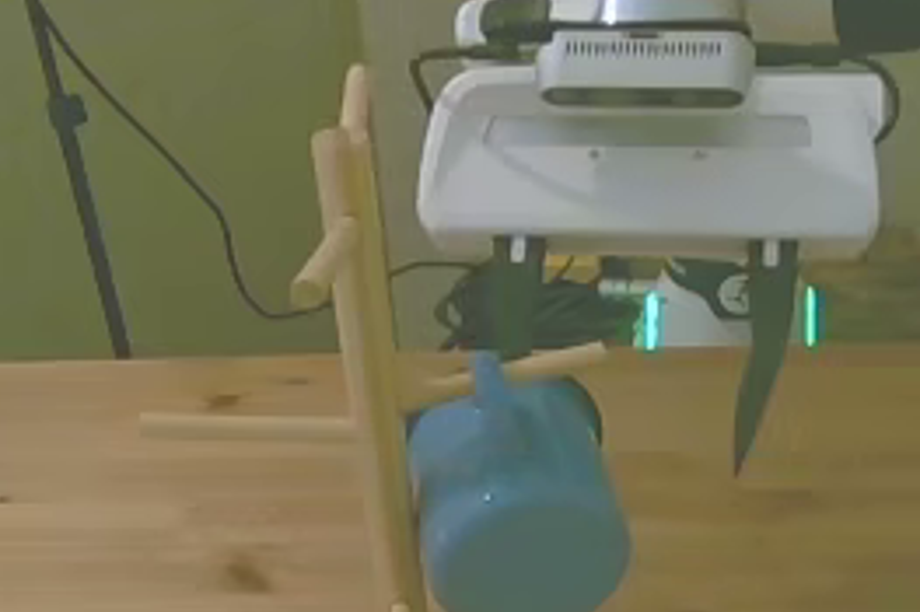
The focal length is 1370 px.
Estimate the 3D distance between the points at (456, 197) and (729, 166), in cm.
11.8
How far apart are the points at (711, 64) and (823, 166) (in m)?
0.068
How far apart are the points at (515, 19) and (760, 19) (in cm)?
14.4
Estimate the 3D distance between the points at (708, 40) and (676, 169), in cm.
5.5
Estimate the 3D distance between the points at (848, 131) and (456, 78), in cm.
17.1
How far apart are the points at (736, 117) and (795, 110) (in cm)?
2.5
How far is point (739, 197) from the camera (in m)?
0.585
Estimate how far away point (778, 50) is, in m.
0.608
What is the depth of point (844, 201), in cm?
57.9
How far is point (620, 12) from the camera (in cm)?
58.2
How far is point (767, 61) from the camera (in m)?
0.610
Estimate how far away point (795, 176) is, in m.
0.584
